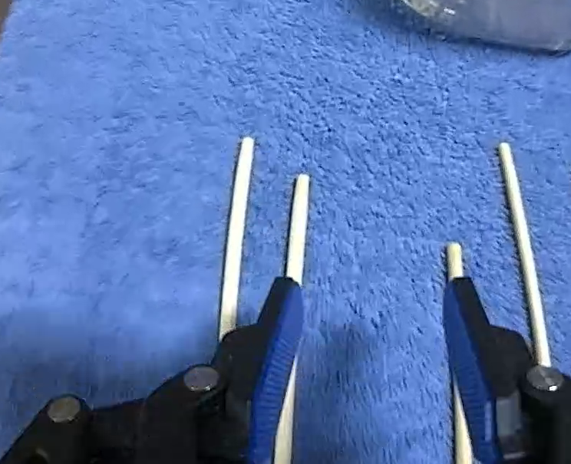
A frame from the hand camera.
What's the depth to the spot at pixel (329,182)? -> 18.7 cm
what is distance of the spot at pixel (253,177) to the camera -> 18.3 cm
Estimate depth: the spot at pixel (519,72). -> 22.1 cm
